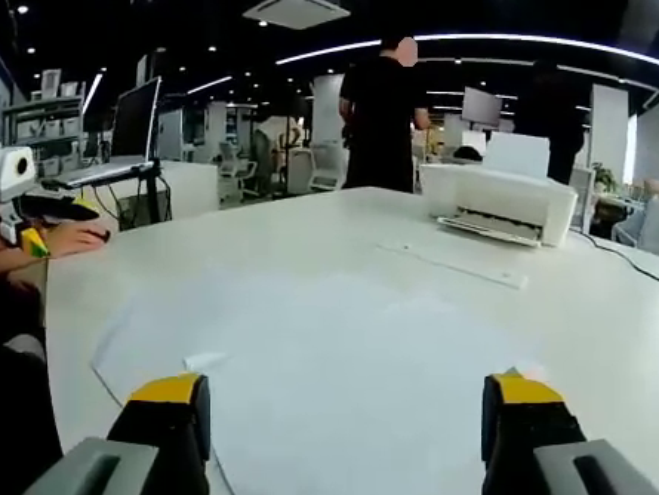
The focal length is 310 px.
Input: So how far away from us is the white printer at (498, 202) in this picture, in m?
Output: Maybe 0.687 meters.
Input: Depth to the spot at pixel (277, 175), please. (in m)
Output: The camera is 4.667 meters from the spot at pixel (277, 175).
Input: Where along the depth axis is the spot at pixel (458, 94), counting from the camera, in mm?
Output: 4588 millimeters from the camera.
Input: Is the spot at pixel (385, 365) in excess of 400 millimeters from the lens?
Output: No.
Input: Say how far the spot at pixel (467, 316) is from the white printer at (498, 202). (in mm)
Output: Roughly 466 millimeters.
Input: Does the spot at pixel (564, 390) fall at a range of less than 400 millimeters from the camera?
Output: Yes.
